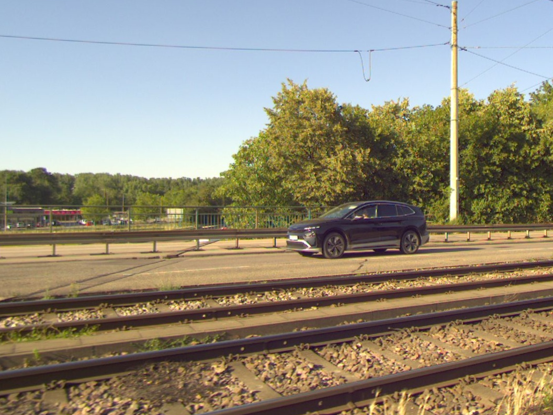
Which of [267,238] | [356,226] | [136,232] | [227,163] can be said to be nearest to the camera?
[356,226]

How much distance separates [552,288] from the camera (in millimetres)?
6651

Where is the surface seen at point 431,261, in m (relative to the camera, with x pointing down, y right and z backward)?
(1.11, 3.29, -10.63)

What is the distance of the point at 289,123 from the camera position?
86.5ft

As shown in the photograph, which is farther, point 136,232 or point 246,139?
point 246,139

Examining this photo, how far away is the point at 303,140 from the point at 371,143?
13.1 feet

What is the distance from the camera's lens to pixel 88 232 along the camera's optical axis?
15.5 metres

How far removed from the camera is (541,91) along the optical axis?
45456mm

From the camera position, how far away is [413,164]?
28.9 metres

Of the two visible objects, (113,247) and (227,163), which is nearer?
(113,247)

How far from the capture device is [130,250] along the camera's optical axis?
50.8 feet

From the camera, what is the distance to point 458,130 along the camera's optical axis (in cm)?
2928

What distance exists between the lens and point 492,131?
28.1 meters

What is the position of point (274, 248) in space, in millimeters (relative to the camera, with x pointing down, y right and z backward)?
(1227, -22, -16344)

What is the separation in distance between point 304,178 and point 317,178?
26.1 inches

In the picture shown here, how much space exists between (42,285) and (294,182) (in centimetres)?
1760

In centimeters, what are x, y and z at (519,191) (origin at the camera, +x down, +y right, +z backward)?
(-90, 1450, -2914)

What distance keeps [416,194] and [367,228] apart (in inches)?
568

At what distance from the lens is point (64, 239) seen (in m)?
18.4

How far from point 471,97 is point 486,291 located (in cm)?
3320

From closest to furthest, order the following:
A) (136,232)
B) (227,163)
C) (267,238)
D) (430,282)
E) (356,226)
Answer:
(430,282) < (356,226) < (136,232) < (267,238) < (227,163)

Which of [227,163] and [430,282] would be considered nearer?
[430,282]

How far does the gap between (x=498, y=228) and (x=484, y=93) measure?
16.2 m
